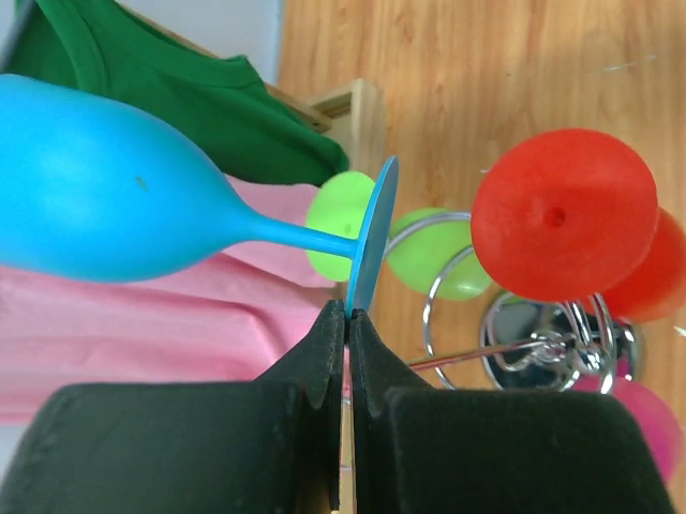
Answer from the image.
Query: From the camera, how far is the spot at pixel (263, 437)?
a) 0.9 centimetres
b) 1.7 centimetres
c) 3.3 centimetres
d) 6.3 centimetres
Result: c
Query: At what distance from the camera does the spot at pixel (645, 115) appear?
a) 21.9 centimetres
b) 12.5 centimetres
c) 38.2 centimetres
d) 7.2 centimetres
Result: c
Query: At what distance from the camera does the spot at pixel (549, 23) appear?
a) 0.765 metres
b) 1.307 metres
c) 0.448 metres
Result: c
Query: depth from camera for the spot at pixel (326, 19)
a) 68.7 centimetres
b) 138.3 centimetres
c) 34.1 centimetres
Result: a
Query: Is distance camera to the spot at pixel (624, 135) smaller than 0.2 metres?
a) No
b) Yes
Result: a
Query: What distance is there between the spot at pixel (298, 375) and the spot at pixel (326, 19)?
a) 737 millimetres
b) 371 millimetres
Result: a
